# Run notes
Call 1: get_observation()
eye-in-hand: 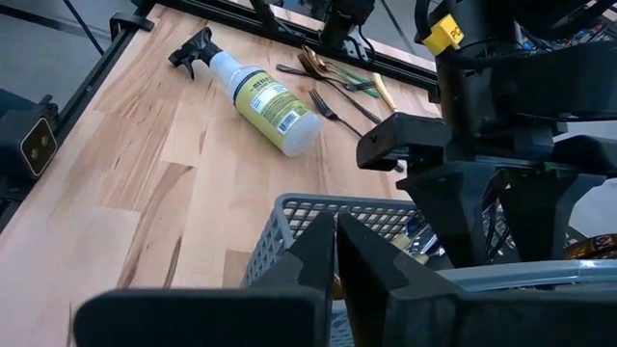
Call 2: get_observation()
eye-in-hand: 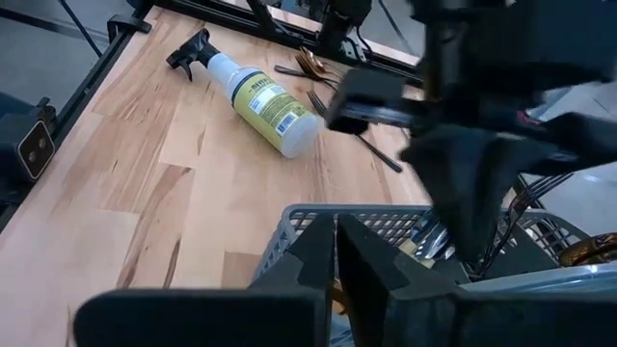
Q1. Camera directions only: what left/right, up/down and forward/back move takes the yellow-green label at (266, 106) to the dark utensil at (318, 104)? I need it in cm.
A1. right: 7.3 centimetres, up: 3.3 centimetres and forward: 13.9 centimetres

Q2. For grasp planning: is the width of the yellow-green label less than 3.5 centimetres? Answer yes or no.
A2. no

